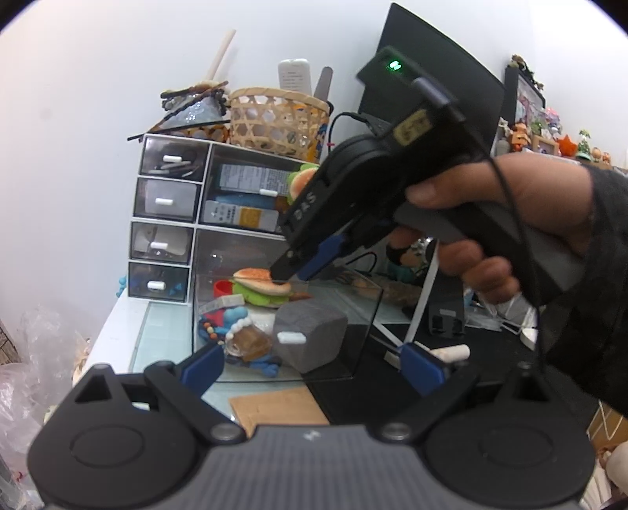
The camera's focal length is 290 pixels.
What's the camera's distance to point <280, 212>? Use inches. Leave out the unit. 12.8
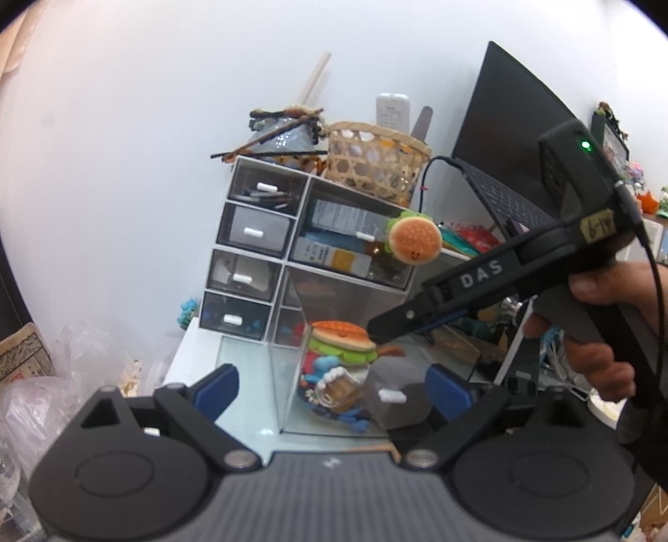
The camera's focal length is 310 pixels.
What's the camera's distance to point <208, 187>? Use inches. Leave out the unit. 15.9
